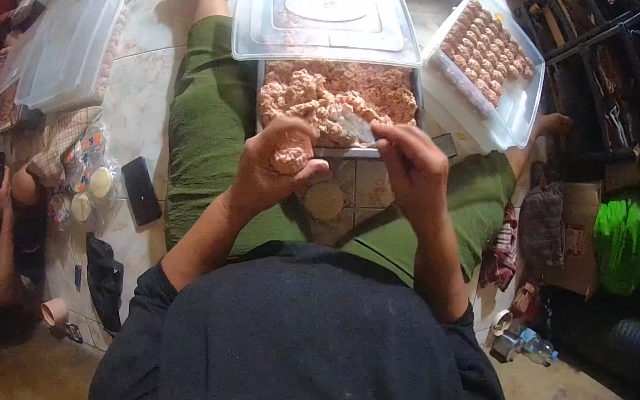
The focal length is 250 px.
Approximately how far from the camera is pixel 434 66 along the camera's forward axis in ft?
1.368

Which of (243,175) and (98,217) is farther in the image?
(98,217)

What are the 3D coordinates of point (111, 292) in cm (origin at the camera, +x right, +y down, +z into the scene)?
(-53.0, 24.9, 45.5)

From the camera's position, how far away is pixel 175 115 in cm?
37.1

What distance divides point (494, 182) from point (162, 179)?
2.452ft

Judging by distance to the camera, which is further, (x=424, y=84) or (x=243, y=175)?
(x=424, y=84)

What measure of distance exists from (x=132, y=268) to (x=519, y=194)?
1108 millimetres

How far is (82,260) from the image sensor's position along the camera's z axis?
0.453 meters

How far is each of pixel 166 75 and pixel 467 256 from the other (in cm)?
78.5

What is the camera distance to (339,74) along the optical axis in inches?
15.92

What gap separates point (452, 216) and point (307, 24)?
0.455 meters

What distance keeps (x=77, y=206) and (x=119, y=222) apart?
0.137 metres

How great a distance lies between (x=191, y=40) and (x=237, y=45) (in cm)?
17.1

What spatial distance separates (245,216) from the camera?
0.887ft

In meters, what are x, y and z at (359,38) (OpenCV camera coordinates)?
(0.079, -0.297, 0.397)

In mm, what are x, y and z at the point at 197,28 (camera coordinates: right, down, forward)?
(-261, -377, 412)

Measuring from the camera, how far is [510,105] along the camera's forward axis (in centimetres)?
45.5

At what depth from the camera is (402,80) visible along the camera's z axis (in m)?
0.437

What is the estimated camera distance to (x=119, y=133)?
0.469 m

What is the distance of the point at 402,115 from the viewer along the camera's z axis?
44.2cm
